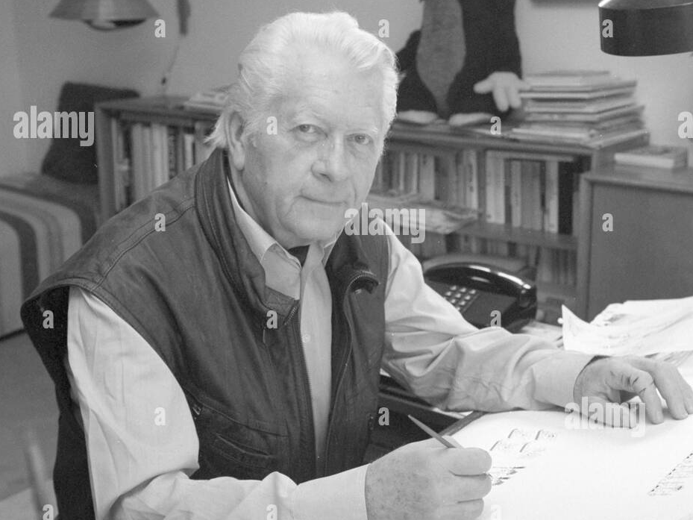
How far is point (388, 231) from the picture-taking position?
5.19 ft

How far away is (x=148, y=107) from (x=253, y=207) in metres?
2.67

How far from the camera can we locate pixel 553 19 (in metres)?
3.01

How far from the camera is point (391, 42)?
344 centimetres

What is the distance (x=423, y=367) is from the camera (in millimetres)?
1535

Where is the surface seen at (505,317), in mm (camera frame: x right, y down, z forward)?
(309, 112, 1861)

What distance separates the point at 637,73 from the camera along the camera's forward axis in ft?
9.40

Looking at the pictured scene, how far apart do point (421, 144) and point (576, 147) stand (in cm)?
58

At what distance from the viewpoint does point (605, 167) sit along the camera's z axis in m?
2.66

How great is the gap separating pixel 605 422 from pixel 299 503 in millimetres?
451

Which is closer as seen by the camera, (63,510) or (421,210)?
(63,510)

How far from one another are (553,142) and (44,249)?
7.61 feet

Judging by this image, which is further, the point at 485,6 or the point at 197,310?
the point at 485,6

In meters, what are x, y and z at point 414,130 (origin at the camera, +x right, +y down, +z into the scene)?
(0.21, -0.40, 3.00)

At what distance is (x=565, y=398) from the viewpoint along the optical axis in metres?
1.31

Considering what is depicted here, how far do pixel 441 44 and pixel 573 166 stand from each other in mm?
560

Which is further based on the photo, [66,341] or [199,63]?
[199,63]

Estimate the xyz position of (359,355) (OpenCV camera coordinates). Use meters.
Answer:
(0.02, 0.14, 1.40)

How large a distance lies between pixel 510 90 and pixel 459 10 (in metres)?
0.29

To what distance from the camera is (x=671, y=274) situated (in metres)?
2.50

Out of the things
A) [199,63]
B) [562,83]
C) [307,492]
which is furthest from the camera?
[199,63]

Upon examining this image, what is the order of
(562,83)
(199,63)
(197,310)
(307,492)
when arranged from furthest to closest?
(199,63) → (562,83) → (197,310) → (307,492)

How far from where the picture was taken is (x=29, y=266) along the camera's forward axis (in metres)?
4.03
